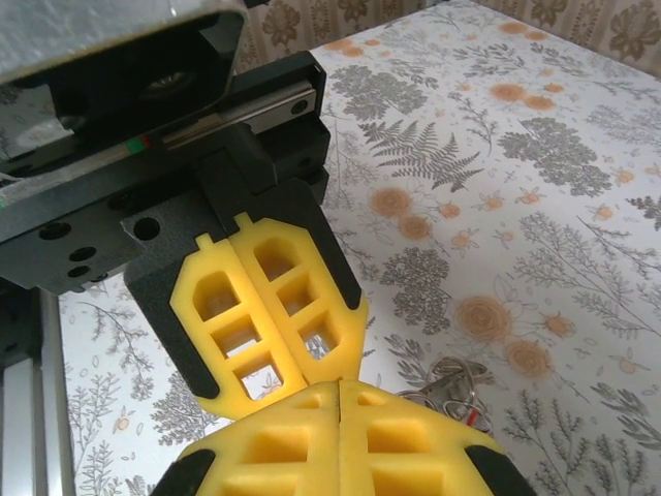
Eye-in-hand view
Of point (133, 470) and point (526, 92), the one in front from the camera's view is point (133, 470).
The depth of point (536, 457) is 0.248 m.
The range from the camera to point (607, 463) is 0.242 m.
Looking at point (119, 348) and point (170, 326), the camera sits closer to point (170, 326).
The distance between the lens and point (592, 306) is 0.307 m.
